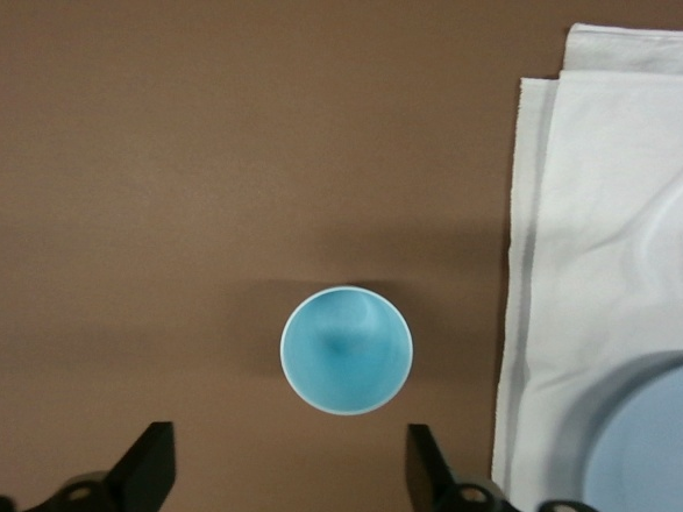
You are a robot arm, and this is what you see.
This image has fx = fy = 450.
How much space is there between your fingertips and the blue cup at (348, 349) in inches?
Answer: The gap is 6.8 inches.
